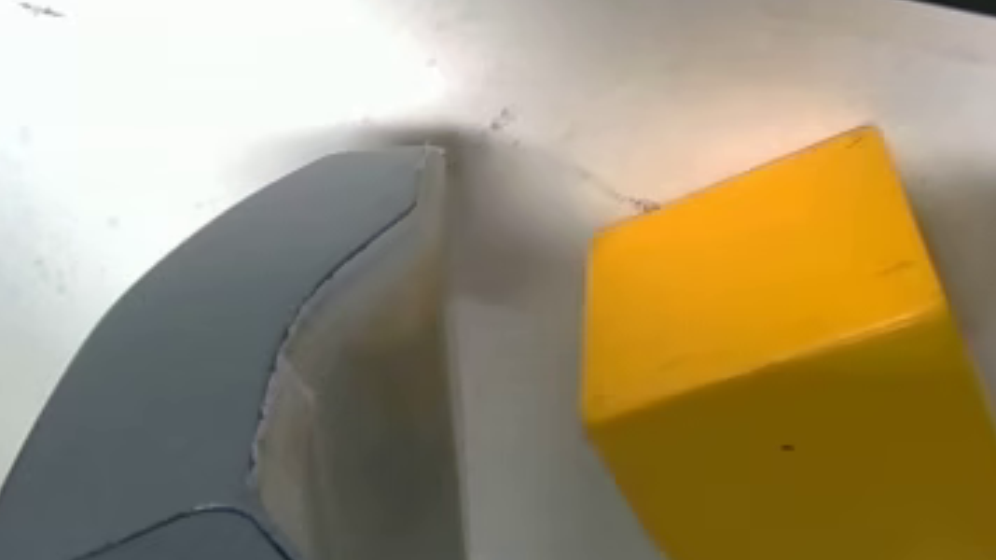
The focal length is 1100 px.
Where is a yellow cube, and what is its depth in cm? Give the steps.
Position in the image: (804, 390)
Edge pixels: (616, 477), (962, 339)
Span in pixels = √((962 − 616)² + (477 − 339)²) = 373 px
Real span ≈ 3.9 cm
Depth = focal length × real span ÷ span in pixels = 1100 × 3.9 ÷ 373 = 11.5 cm
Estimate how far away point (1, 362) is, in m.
0.19
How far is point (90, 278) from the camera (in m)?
0.17
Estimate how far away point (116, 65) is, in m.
0.15
